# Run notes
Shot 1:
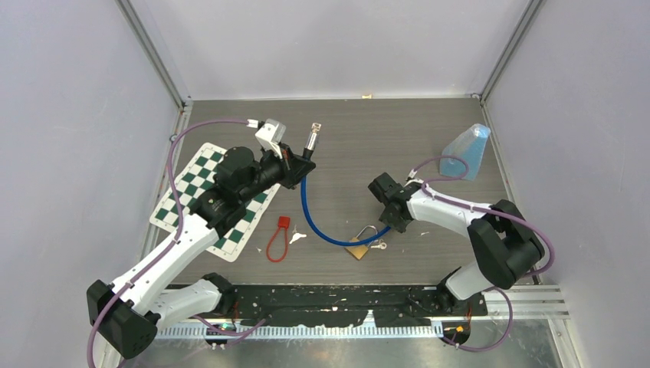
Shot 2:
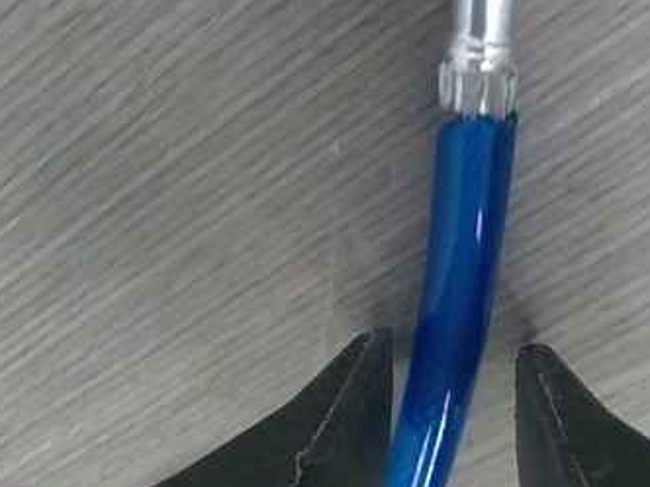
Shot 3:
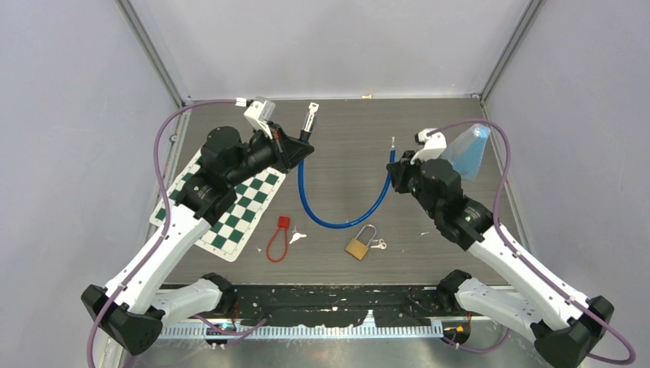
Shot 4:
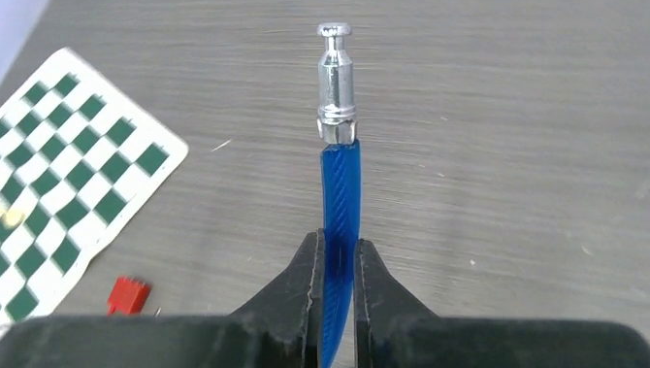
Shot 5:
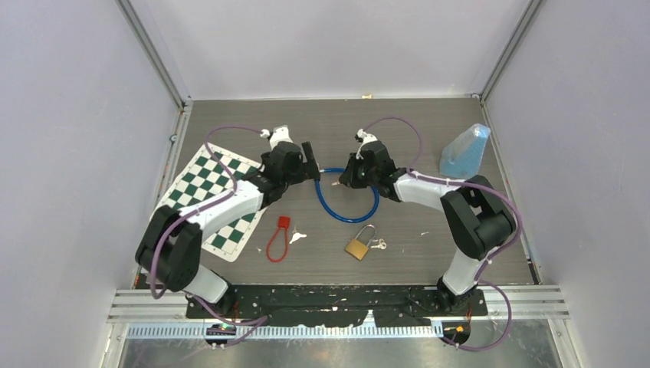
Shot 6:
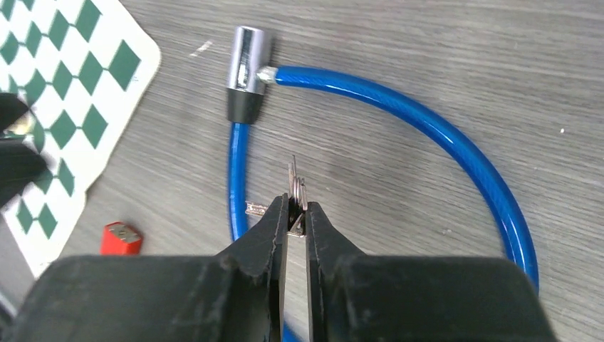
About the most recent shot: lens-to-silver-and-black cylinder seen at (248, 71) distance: 20 centimetres
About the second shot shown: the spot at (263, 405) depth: 16 centimetres
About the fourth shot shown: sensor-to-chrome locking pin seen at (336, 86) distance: 11 centimetres
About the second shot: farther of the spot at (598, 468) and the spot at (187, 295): the spot at (187, 295)
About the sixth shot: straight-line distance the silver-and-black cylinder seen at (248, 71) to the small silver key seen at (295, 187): 9 centimetres
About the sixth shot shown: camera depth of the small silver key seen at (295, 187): 14 centimetres
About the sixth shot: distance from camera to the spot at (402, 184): 18 centimetres
